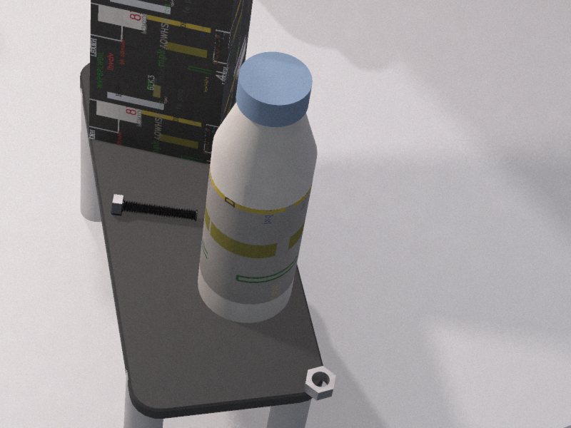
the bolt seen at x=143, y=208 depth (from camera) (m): 0.726
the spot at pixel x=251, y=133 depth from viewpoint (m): 0.610
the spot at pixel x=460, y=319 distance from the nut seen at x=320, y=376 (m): 0.179
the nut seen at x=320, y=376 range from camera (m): 0.680
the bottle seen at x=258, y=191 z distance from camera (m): 0.624
